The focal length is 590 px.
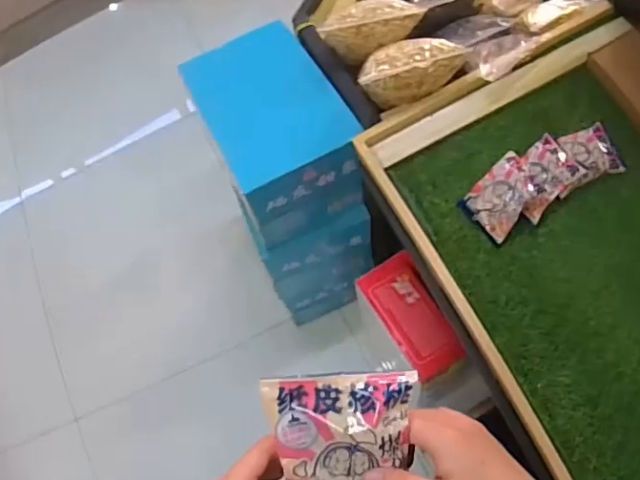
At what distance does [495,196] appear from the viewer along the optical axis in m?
0.878

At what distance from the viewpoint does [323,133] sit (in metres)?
1.001

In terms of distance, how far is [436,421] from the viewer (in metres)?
0.384

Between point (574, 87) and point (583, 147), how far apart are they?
15.0 centimetres

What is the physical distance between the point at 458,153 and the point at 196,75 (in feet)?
1.716

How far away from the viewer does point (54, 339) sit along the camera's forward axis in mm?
1550

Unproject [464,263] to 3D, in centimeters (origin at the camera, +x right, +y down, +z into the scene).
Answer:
(22.5, 3.6, 89.4)

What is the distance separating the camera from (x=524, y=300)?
0.846 meters

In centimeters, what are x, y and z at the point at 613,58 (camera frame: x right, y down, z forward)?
(53.2, -32.9, 92.8)

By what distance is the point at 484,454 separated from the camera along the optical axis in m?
0.354

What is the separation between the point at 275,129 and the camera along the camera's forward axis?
1.006 metres

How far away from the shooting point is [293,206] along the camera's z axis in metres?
1.059

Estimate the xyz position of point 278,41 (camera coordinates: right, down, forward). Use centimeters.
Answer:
(-8.1, -39.2, 110.9)

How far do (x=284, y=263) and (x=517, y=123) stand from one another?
534 mm

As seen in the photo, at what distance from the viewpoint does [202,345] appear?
4.987 ft
